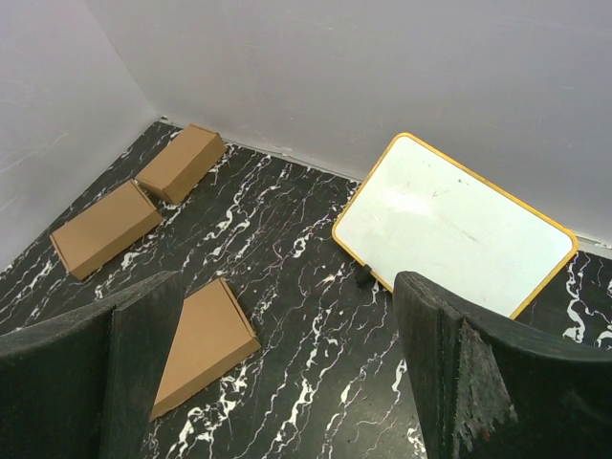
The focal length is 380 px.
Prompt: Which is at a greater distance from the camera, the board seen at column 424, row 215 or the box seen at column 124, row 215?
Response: The box.

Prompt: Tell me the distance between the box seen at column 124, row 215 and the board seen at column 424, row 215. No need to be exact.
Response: 59 cm.

